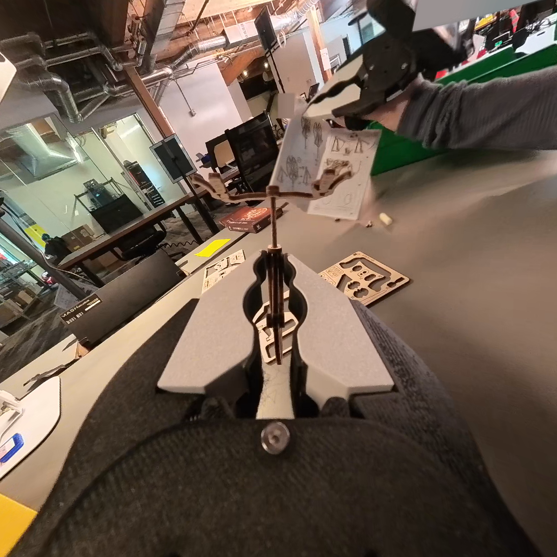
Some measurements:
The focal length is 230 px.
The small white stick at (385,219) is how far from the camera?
0.343 m
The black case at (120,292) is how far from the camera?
0.542 m
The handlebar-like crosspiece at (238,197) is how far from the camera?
0.130 m
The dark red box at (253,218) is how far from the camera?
0.591 m
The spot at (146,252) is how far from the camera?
2.668 m
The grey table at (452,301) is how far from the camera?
0.197 m
